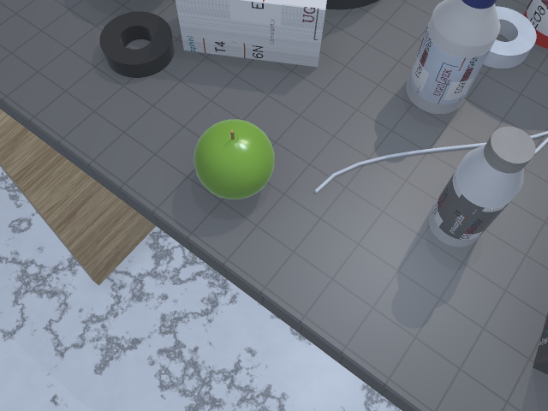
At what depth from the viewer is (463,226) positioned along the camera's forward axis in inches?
16.87

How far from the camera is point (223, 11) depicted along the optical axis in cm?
50.2

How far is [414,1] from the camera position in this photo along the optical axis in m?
0.598

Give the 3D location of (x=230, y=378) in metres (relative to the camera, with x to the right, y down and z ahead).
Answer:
(-0.093, 0.373, 1.157)

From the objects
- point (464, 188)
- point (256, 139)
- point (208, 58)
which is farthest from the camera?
point (208, 58)

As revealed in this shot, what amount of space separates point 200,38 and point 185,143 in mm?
114

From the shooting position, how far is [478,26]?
1.436 ft

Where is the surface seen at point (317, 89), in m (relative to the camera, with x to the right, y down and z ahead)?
(0.043, -0.116, 0.537)

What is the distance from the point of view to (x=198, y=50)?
552 mm

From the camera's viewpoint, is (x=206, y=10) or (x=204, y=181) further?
(x=206, y=10)

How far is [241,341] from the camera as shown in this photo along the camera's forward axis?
3.919ft

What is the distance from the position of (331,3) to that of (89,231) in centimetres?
71.1

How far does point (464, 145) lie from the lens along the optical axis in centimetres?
50.7

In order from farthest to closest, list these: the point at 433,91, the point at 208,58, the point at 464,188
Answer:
the point at 208,58
the point at 433,91
the point at 464,188

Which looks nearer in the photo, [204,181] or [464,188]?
[464,188]

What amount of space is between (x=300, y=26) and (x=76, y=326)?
3.100 ft

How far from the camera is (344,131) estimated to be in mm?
514

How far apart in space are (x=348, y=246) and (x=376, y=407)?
79.8 cm

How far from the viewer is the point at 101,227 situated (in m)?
1.106

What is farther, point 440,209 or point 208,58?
point 208,58

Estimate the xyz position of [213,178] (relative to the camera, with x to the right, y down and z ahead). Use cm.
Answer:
(-4.9, -2.2, 43.4)

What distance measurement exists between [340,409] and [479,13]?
91.3cm

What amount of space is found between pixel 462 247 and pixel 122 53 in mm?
367
